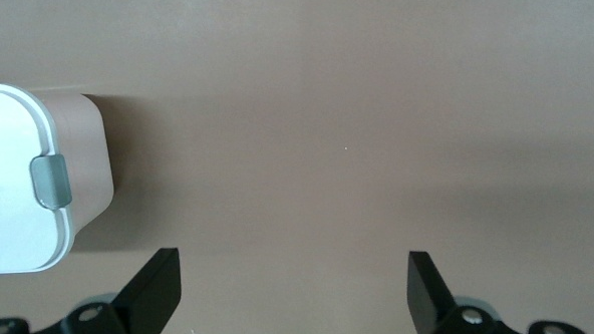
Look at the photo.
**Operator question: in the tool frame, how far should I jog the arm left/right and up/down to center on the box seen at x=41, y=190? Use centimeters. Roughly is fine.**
left by 32 cm, down by 6 cm

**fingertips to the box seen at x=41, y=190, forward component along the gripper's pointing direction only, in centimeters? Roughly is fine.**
29 cm

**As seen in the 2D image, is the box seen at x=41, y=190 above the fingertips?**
yes

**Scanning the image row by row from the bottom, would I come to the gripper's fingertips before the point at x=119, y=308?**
no

